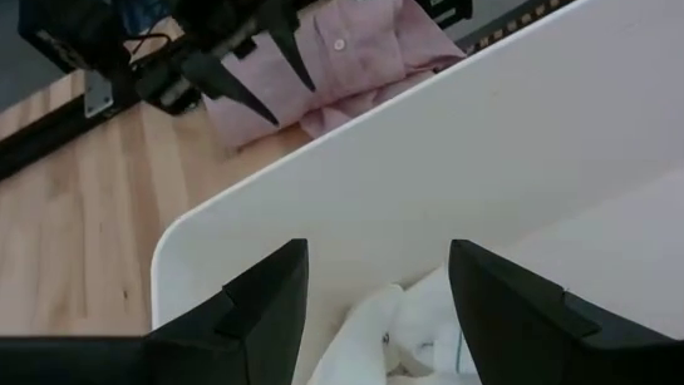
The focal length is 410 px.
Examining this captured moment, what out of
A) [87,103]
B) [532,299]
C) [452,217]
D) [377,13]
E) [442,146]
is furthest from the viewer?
[87,103]

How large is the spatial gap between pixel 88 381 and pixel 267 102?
1.541 ft

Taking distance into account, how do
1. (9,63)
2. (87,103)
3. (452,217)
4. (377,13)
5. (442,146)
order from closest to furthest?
(442,146) → (452,217) → (377,13) → (87,103) → (9,63)

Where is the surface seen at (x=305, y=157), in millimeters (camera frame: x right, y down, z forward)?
(-17, -16, 189)

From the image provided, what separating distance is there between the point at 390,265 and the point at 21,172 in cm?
66.4

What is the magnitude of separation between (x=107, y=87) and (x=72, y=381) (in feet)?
2.385

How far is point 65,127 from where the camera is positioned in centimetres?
65.2

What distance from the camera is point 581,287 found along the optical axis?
0.310 meters

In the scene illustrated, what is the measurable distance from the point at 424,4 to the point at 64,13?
54.2cm

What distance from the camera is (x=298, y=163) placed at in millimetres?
191

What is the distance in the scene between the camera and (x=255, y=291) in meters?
0.074

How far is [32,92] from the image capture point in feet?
7.736

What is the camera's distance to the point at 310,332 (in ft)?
0.897

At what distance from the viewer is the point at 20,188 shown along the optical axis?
2.076 feet

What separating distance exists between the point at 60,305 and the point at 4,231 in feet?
0.659

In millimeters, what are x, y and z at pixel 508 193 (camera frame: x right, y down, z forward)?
(113, 1, 272)

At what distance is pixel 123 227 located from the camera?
0.524 meters

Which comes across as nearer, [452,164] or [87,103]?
[452,164]

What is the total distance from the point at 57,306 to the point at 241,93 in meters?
0.380

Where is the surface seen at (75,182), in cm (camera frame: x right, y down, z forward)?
(-39.2, -1.5, 59.9)

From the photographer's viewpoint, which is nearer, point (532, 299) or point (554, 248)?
point (532, 299)

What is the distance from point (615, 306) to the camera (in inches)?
11.73

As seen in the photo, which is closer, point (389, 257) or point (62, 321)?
point (389, 257)
